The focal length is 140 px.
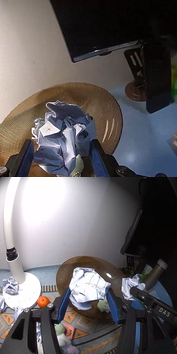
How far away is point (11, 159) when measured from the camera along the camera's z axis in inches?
2.87

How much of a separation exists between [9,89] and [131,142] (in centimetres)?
32.3

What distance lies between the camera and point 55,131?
0.331 feet

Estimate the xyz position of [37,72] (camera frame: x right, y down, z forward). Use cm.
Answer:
(-12.6, -4.1, 32.9)

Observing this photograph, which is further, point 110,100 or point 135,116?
point 135,116

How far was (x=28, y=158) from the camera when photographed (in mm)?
83

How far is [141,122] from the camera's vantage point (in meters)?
0.294

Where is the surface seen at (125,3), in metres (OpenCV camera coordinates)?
(0.069, -0.142, 0.195)

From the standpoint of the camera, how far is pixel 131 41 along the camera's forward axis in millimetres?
237

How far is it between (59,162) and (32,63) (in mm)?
275

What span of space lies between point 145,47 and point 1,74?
0.334 m

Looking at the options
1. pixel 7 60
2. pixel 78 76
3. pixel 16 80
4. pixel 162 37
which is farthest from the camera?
pixel 78 76

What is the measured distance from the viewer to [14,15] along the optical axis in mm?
247

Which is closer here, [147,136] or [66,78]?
[147,136]

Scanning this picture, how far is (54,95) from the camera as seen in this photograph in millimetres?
358

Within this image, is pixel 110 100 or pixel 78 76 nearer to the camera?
pixel 110 100

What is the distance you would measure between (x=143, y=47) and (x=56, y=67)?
0.211 metres

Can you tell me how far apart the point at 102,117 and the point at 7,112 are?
0.273 meters

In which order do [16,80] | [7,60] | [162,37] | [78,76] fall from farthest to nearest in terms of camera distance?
[78,76]
[16,80]
[7,60]
[162,37]

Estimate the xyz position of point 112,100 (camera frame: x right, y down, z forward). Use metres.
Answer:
(0.047, 0.023, 0.264)

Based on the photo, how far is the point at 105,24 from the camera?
0.690 feet

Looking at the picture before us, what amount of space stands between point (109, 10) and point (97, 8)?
0.021 metres

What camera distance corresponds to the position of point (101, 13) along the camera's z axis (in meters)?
0.200
